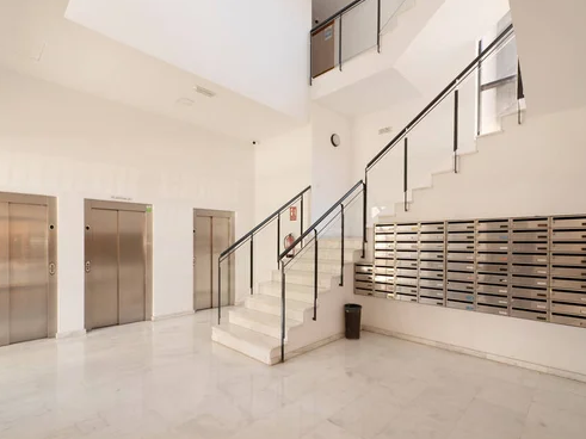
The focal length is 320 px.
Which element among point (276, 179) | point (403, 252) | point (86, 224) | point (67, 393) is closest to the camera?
point (67, 393)

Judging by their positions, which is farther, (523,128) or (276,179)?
(276,179)

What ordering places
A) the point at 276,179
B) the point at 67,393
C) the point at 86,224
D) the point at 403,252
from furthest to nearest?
the point at 276,179 > the point at 86,224 > the point at 403,252 > the point at 67,393

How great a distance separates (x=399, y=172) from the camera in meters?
5.43

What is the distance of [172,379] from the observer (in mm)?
3344

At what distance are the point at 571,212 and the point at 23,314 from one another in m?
6.73

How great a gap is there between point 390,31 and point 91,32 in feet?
12.6

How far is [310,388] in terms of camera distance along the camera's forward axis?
3.06 metres

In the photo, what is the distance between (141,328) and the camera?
5237 millimetres

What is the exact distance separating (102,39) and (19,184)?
7.64 feet

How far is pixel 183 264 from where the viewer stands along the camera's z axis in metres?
6.08

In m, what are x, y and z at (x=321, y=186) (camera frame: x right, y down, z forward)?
(0.57, -0.63, 6.19)

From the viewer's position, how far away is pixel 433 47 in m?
4.66

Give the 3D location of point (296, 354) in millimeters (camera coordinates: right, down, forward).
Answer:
(57, 1624, 3881)

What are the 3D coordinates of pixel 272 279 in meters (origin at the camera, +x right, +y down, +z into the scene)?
(-0.31, 0.98, 5.28)

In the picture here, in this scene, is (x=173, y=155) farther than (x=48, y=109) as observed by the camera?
Yes

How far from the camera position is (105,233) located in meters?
5.29

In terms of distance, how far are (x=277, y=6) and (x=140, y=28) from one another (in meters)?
2.57

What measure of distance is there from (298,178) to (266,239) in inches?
57.0

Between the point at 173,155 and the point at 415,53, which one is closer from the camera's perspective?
the point at 415,53

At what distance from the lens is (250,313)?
458cm

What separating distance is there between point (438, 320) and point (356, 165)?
11.9 ft

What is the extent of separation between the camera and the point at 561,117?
10.4ft
